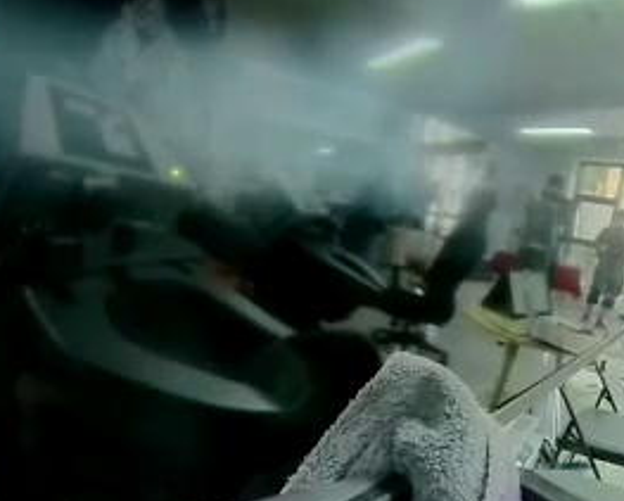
Prompt: Estimate the true distance between the point at 440,414 and the point at 428,442. (Unit: centimetres)
Response: approx. 1.0 cm

Prompt: Tell me how far into the scene the point at 380,490 sits, measured from the camera. (Unit: centimetres)
Response: approx. 8.0 cm

Prompt: How far apart are the point at 475,426 and the point at 428,487 in real space, point to point? (Unit: centimetres)
Response: approx. 2.3 cm

Prompt: How far into the scene is the point at 387,459, counting from the camera? (Unit: centimetres)
Response: approx. 9.0 cm

